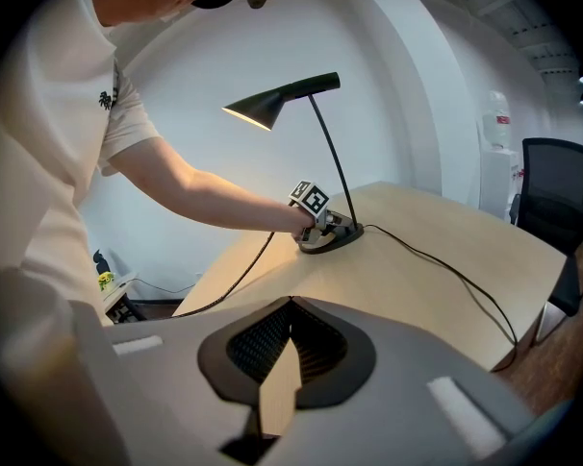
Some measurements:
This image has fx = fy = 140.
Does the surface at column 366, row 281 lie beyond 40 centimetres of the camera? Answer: No.
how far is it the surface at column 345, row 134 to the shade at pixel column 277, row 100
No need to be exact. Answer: 66 centimetres.
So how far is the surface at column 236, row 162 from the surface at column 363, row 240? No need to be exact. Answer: 85 centimetres.
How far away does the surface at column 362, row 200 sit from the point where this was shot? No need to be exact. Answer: 67 centimetres.
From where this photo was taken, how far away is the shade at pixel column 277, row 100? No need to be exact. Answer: 27 centimetres.
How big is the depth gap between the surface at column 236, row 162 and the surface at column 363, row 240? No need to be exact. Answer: 43 centimetres.
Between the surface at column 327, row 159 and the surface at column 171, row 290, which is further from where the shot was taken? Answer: The surface at column 171, row 290.
